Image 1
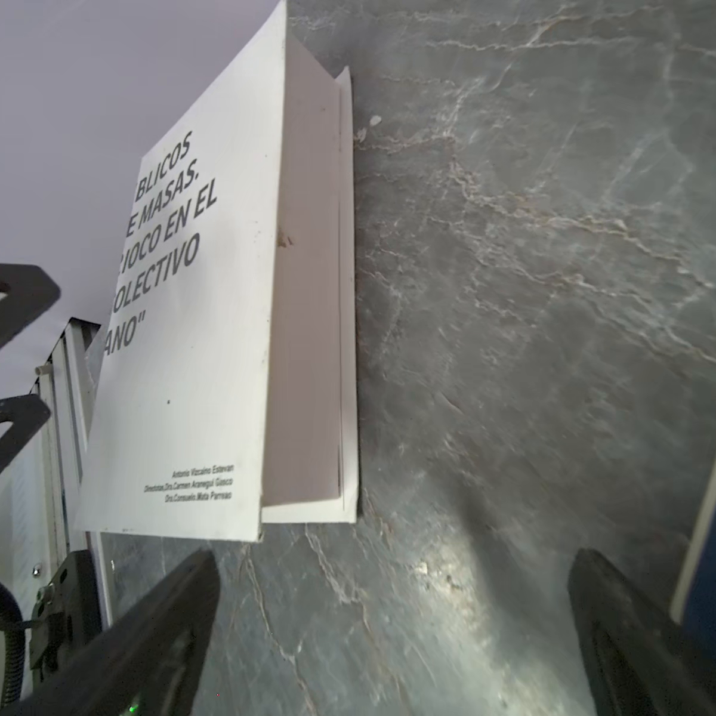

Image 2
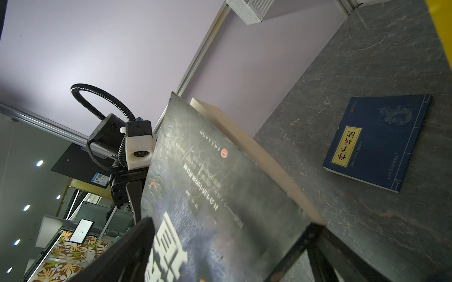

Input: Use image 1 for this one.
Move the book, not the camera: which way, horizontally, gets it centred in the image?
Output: Right.
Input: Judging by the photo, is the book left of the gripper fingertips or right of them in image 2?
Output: Right.
